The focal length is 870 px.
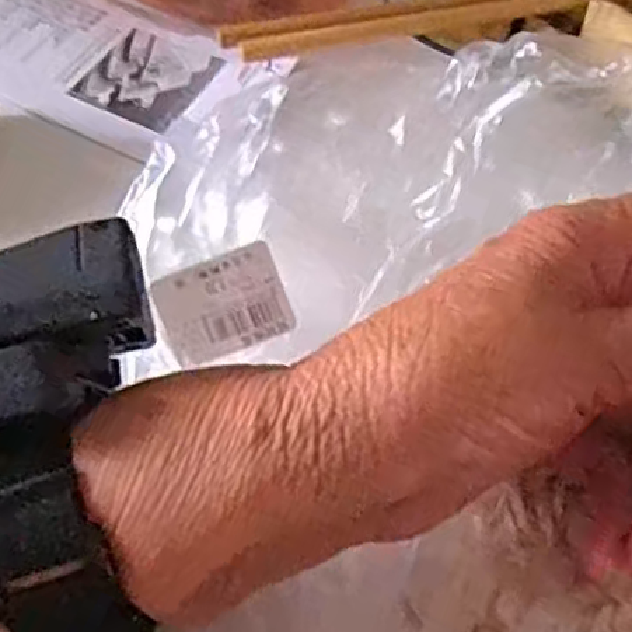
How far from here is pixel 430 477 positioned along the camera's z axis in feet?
0.638

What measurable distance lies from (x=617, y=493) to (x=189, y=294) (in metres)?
0.132

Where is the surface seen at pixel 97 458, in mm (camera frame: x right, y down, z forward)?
(-48, 31, 195)

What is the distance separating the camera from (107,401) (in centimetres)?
20.3

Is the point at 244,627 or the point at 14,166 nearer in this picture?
the point at 244,627

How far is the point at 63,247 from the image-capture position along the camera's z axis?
8.13 inches

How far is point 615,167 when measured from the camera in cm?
30.8

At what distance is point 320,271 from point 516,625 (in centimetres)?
11.6

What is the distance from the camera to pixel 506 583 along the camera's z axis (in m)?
0.236

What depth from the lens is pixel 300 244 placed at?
0.915 ft

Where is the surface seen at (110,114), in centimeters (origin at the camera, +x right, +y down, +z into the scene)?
(-8.5, -8.3, 35.2)

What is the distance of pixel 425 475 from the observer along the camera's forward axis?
19.4 cm

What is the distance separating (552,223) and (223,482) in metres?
0.100

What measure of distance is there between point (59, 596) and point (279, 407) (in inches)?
2.49

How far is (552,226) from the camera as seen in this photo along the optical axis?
0.697 ft

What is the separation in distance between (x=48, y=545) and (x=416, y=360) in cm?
8.8

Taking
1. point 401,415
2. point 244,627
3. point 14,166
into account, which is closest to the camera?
point 401,415

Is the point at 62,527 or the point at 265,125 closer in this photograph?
the point at 62,527

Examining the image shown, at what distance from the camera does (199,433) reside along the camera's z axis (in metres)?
0.194

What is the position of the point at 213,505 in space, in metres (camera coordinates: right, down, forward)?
(-0.022, 0.040, 0.188)

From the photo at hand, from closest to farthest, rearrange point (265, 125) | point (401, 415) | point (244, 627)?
1. point (401, 415)
2. point (244, 627)
3. point (265, 125)

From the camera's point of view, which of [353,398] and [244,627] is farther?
[244,627]
